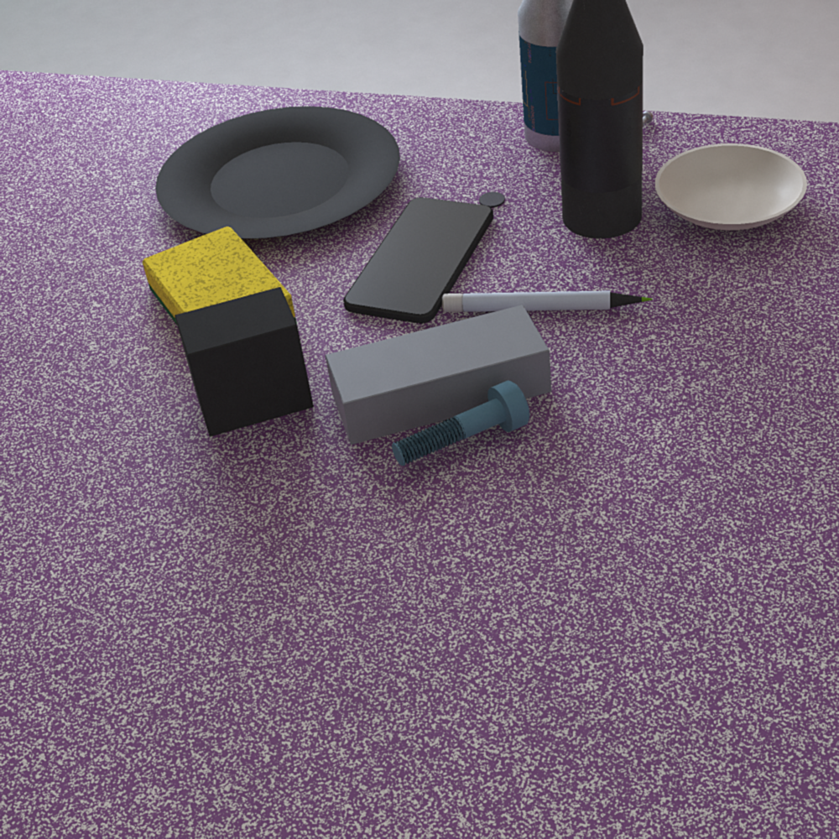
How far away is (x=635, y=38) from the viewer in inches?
36.62

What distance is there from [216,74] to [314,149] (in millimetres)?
2242

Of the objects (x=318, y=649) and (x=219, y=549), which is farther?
(x=219, y=549)

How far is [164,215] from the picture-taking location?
1103 mm

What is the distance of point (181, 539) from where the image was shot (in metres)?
0.827

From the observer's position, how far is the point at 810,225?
1.003 m

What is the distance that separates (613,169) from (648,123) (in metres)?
0.176

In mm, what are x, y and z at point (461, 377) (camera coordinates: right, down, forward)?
(27, -27, 864)

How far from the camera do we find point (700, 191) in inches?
41.05

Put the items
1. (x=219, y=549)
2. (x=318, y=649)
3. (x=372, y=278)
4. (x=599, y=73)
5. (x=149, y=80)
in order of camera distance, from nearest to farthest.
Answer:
(x=318, y=649) < (x=219, y=549) < (x=599, y=73) < (x=372, y=278) < (x=149, y=80)

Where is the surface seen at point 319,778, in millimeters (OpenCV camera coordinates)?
(-51, 181, 691)

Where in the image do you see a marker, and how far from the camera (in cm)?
(538, 300), 95.1 cm

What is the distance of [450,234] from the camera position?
3.368 ft

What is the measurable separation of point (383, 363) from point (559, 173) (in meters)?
0.299

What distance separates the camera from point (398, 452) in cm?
83.8

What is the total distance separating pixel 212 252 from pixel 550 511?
0.348 metres

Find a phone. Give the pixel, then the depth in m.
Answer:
(419, 260), 1.005 m

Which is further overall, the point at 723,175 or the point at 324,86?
the point at 324,86

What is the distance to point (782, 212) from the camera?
0.980m
